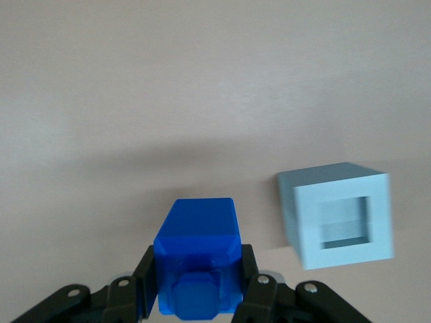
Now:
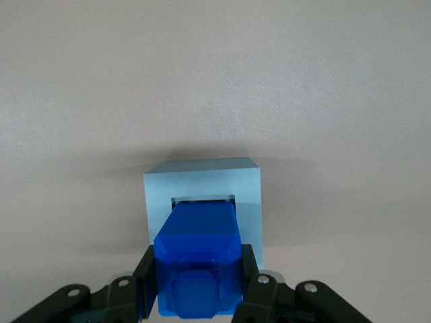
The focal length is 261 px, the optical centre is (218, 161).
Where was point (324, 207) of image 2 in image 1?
[412, 197]
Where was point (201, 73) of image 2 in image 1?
[305, 97]
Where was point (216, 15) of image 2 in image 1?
[315, 49]
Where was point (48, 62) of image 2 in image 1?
[177, 100]
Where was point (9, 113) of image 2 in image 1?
[147, 146]
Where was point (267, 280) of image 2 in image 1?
on the gripper
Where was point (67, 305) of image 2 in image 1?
on the gripper
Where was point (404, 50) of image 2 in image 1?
out of view
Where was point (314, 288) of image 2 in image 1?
on the gripper
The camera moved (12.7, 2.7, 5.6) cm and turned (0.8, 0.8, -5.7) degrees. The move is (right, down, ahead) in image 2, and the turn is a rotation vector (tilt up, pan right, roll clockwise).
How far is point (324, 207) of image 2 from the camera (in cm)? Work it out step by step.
Match in image 1: (412, 197)
Lens distortion: small
With the camera's turn undone = (412, 197) rotated by (-0.8, -0.8, 5.7) degrees = (402, 219)
Shift in x = 402 - 324 = 78 px
Pixels from centre = 402 - 218 = 184 px
Depth = (focal length * move right - pixels from centre * move ahead) / shift = (261 * 12.7 - 184 * 5.6) / 78 = (3314.7 - 1030.4) / 78 = 2284.3 / 78 = 29.3 cm
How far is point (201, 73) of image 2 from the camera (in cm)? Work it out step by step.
Match in image 1: (305, 97)
Lens distortion: small
With the camera's turn undone = (305, 97) rotated by (-0.8, -0.8, 5.7) degrees = (306, 110)
Shift in x = 306 - 201 = 105 px
Pixels from centre = 306 - 218 = 88 px
Depth = (focal length * move right - pixels from centre * move ahead) / shift = (261 * 12.7 - 88 * 5.6) / 105 = (3314.7 - 492.8) / 105 = 2821.9 / 105 = 26.9 cm
